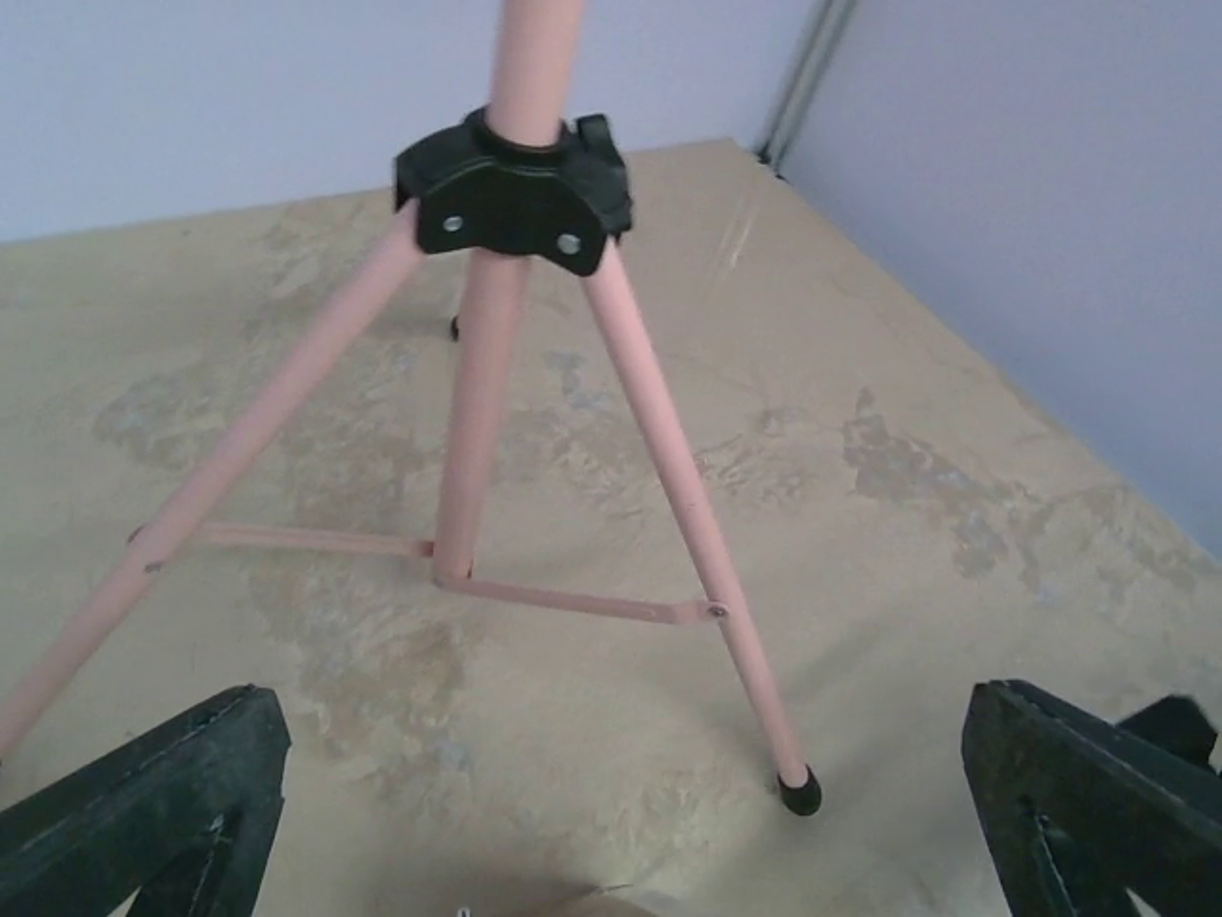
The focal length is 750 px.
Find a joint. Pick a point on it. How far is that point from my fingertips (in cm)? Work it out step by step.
Where the fingertips would meet: pixel (623, 724), depth ≈ 9.5 cm
Joint: pixel (554, 201), depth ≈ 19.6 cm
Ahead = object depth − fingertip depth = 19.6 − 9.5 = 10.1 cm
Right of the fingertips ≈ -1.7 cm
Down from the fingertips ≈ -10.2 cm
Distance = √(ahead² + right² + down²) = √(10.1² + (-1.7)² + (-10.2)²) = 14.5 cm
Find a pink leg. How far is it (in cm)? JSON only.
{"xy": [608, 291], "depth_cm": 21.5}
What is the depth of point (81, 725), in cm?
32.1
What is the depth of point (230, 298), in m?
0.49
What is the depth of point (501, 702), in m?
0.37
